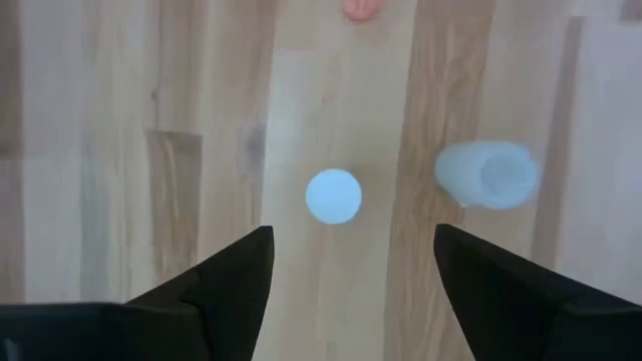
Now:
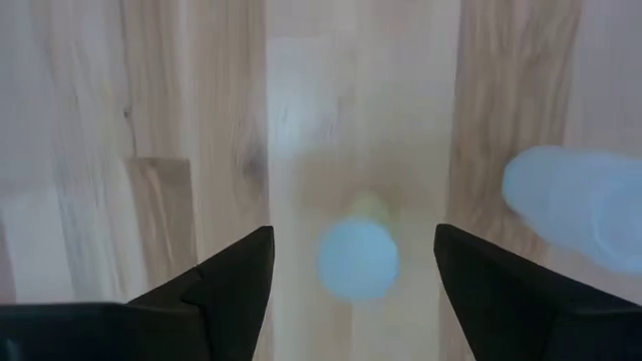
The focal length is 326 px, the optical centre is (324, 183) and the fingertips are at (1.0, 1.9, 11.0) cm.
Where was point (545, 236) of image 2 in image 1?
[463, 203]
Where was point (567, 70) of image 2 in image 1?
[479, 92]
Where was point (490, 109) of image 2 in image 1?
[428, 114]
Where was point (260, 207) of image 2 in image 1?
[256, 176]
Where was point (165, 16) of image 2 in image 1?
[196, 23]
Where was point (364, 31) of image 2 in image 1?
[346, 52]
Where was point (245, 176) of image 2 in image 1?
[246, 152]
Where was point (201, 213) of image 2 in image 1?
[206, 179]
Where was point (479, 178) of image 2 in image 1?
[419, 163]
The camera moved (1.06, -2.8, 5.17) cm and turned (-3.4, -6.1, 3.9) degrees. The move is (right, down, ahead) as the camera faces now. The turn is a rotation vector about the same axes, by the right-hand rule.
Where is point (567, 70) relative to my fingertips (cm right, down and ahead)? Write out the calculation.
In image 1: (479, 92)
Lens distortion: small
Without the rotation = (479, 92) rotated by (3.4, 6.1, -3.9) degrees = (520, 52)
Disparity in x = 520 − 567 = -47 px
Pixels from centre = 520 − 324 = 196 px
Depth = (focal length × move right − pixels from centre × move ahead) ÷ disparity = (326 × 1.06 − 196 × 5.17) ÷ (-47) = (345.56 − 1013.32) ÷ (-47) = -667.76 ÷ (-47) = 14.2 cm
Right of the camera ≈ 10.8 cm
Down from the camera ≈ -5.0 cm
Offset = (right, down, depth) − fingertips = (10.8, -5.0, 14.2) − (1.0, 1.9, 11.0) = (9.8, -6.9, 3.2) cm
Between the fingers? no
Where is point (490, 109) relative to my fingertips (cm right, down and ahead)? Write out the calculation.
In image 1: (428, 114)
Lens distortion: small
Without the rotation = (428, 114) rotated by (3.4, 6.1, -3.9) degrees = (464, 82)
Disparity in y = 82 − 109 = -27 px
Pixels from centre = 82 − 183 = -101 px
Depth = (focal length × move down − pixels from centre × move ahead) ÷ disparity = (326 × (-2.8) − (-101) × 5.17) ÷ (-27) = (-912.8 − (-522.17)) ÷ (-27) = -390.63 ÷ (-27) = 14.5 cm
Right of the camera = (x − centre x) × depth ÷ focal length = (490 − 324) × 14.5 ÷ 326 = 7.4 cm
Down from the camera = (y − centre y) × depth ÷ focal length = (109 − 183) × 14.5 ÷ 326 = -3.3 cm
Offset = (right, down, depth) − fingertips = (7.4, -3.3, 14.5) − (1.0, 1.9, 11.0) = (6.4, -5.2, 3.5) cm
Between the fingers? no
